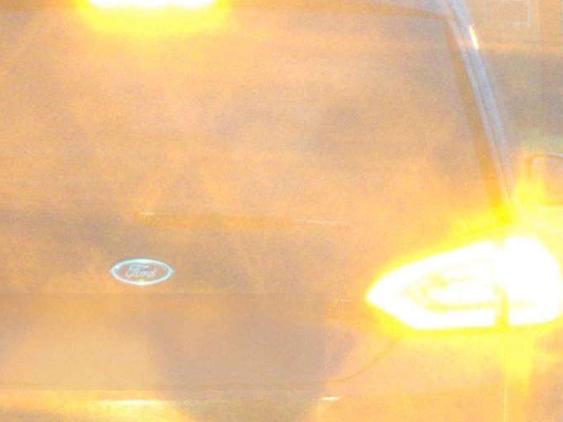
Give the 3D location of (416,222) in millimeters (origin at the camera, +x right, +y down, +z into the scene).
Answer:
(263, 23, 5569)

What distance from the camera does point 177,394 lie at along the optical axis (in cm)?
555

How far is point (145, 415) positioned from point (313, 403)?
33 centimetres

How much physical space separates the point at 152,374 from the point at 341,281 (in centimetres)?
41

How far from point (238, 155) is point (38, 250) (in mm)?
424

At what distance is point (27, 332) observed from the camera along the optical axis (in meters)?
5.59

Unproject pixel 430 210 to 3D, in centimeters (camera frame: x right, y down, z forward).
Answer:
(29, 0, 557)

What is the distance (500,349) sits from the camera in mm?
5603

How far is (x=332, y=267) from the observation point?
5.58m

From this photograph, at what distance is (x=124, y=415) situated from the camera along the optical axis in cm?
556

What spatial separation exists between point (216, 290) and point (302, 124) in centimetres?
36

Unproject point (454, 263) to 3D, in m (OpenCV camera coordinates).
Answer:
(0.34, 0.10, 5.63)

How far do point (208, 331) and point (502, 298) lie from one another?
0.58 metres

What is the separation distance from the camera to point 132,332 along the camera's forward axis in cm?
558

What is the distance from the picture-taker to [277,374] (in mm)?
5521

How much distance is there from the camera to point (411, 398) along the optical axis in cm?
557

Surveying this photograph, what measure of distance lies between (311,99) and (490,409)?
70 centimetres

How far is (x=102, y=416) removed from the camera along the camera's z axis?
218 inches
